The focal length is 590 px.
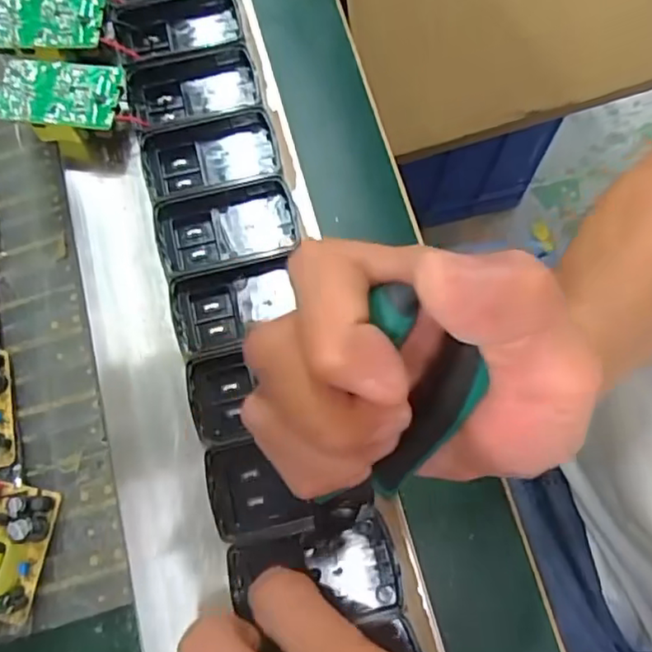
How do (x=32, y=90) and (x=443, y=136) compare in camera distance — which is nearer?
(x=32, y=90)

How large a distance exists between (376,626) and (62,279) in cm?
25.3

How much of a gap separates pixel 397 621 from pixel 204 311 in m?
0.17

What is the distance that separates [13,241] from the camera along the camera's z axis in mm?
351

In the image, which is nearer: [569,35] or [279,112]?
[279,112]

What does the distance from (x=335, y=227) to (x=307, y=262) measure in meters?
0.21

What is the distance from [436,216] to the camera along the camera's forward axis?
1.14 m

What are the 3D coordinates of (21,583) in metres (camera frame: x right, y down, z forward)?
(-0.150, 0.127, 0.276)

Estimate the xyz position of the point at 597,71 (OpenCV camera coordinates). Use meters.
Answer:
(0.273, -0.256, 0.630)

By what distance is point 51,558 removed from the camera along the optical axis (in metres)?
0.29

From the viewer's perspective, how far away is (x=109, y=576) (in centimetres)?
29.0

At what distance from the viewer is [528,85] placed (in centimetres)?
64.1

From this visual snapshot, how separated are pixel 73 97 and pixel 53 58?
30mm

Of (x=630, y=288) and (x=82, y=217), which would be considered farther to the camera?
(x=82, y=217)

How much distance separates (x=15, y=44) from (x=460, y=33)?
1.348 ft

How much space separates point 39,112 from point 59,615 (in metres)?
0.26

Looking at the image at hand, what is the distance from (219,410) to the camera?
0.28 m

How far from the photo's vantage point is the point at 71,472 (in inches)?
12.09

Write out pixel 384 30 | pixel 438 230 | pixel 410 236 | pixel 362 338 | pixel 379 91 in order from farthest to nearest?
pixel 438 230 > pixel 379 91 > pixel 384 30 > pixel 410 236 > pixel 362 338

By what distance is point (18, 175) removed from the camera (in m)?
0.36

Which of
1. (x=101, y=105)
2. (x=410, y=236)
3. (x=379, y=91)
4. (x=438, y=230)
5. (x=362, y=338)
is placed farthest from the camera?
(x=438, y=230)

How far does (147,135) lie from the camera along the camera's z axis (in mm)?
313

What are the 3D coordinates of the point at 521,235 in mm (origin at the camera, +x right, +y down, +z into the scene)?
(376, -173, 1180)
